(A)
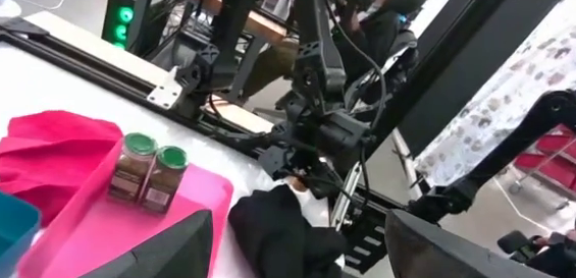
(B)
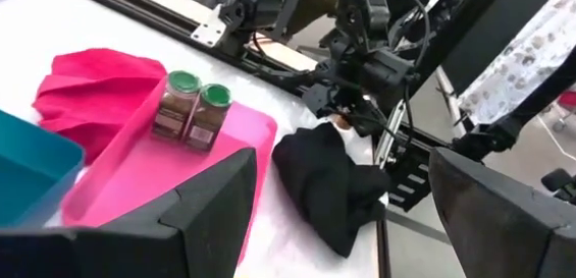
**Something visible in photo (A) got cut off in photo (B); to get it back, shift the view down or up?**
up

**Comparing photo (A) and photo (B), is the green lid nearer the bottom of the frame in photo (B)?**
no

